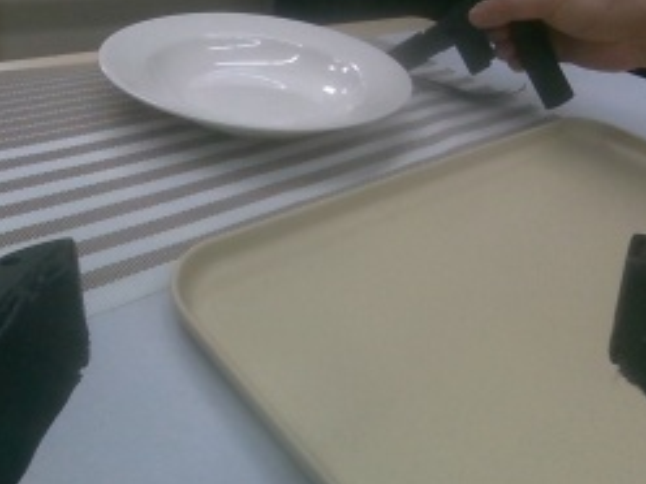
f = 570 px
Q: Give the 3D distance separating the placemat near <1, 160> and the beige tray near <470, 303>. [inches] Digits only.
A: 10.2
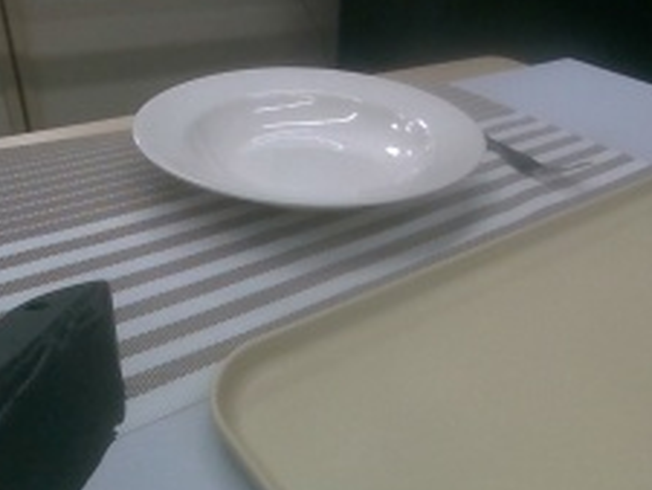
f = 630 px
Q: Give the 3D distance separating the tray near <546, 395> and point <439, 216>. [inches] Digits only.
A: 5.8
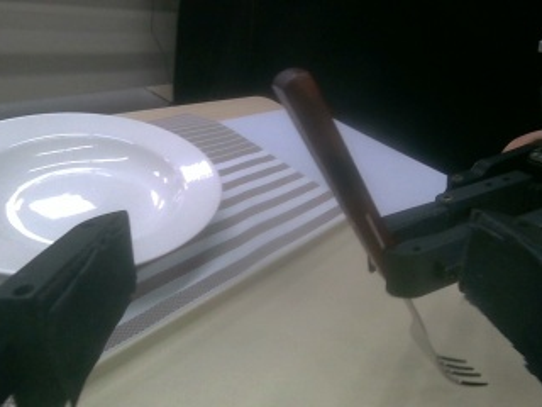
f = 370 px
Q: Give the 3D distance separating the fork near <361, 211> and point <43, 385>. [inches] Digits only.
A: 4.3
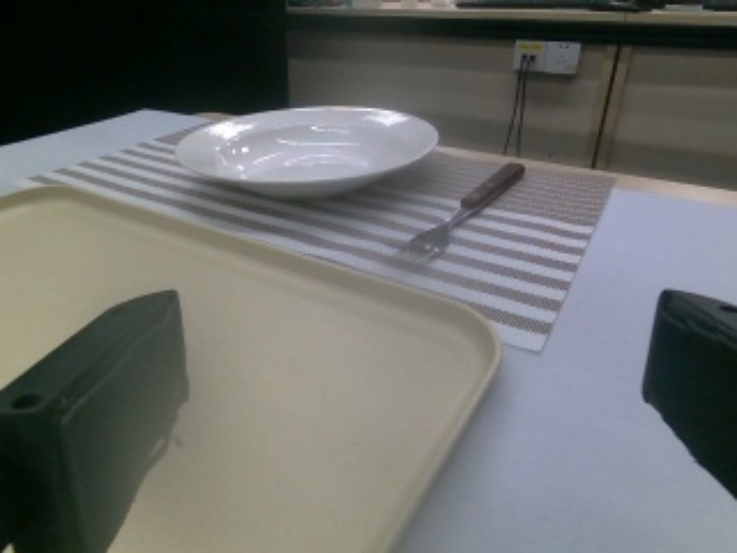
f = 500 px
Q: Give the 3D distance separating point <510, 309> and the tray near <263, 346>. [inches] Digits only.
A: 4.8
